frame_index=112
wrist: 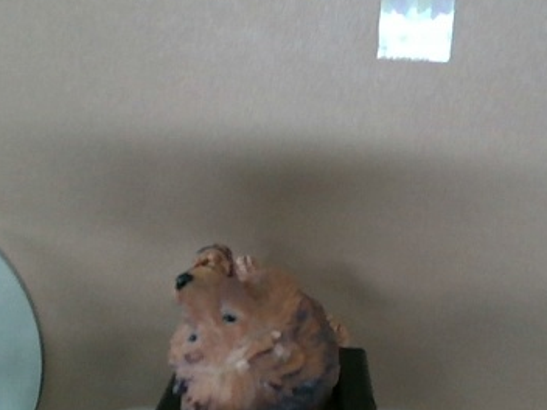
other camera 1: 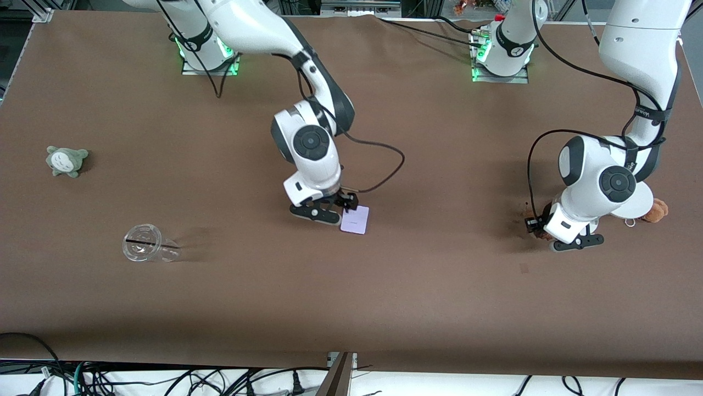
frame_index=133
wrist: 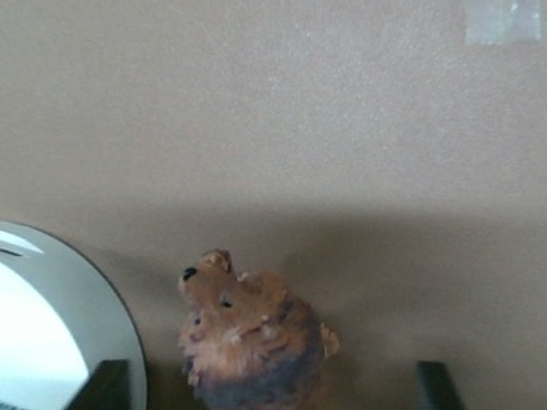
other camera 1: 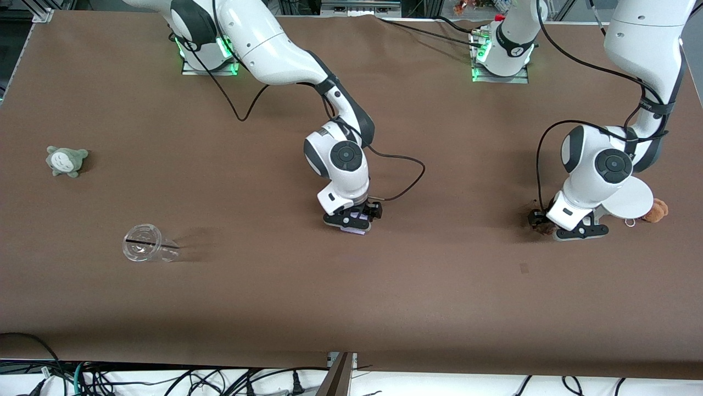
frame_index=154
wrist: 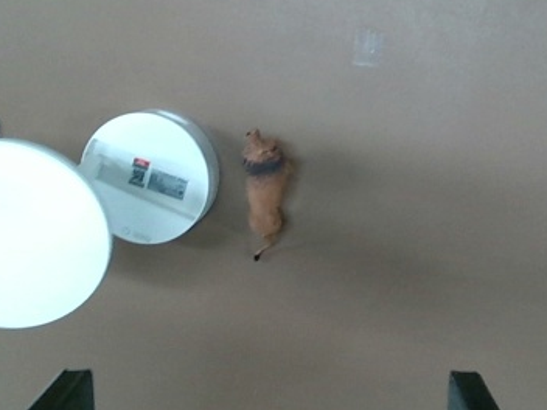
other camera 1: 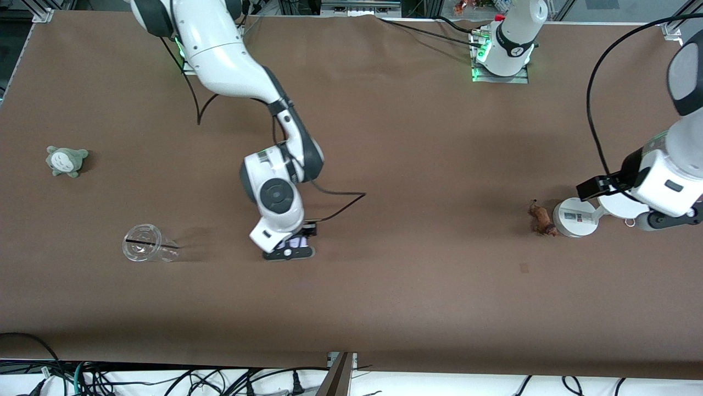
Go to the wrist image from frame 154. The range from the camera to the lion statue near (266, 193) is 49 centimetres.
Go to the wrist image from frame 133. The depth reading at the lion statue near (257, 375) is 14 centimetres.
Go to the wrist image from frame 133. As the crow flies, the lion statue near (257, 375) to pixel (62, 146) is 12 centimetres.
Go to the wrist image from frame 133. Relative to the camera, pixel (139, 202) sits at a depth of 21 centimetres.
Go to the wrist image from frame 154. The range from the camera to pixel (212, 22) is 52 centimetres.
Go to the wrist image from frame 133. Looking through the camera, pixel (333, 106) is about 20 centimetres away.
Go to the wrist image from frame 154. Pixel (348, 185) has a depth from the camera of 53 centimetres.
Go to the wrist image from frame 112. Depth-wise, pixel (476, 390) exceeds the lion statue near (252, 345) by 9 centimetres.
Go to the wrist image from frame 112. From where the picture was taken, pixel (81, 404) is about 22 centimetres away.
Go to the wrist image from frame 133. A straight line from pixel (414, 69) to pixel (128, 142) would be 10 centimetres long.
